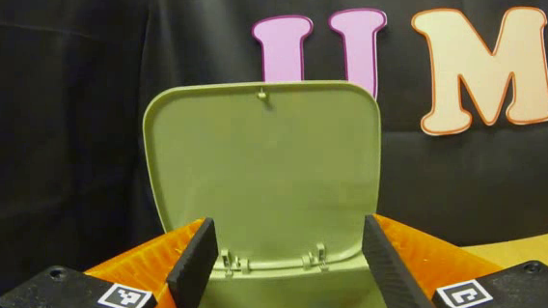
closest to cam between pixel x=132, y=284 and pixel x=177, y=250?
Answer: pixel x=132, y=284
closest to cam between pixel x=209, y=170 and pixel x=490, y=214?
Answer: pixel x=209, y=170
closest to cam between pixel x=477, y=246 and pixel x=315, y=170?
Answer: pixel x=315, y=170
